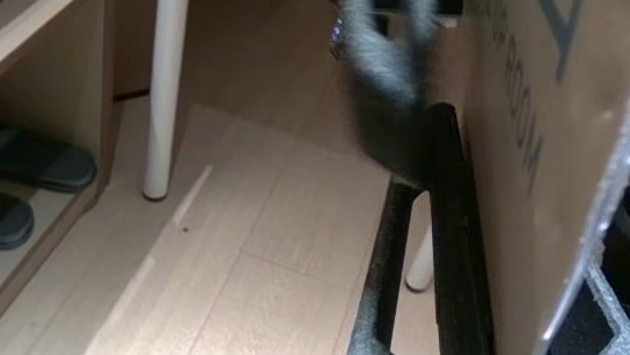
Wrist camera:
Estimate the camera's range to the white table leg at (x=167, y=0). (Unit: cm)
About 102.3 centimetres
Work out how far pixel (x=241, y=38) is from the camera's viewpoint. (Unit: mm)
About 1632 millimetres
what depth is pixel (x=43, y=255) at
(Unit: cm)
About 113.3 centimetres
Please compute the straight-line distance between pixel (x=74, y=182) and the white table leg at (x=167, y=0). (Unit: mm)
About 319 millimetres
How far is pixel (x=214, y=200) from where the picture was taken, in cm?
About 130.7 centimetres
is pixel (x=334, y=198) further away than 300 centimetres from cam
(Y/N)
N
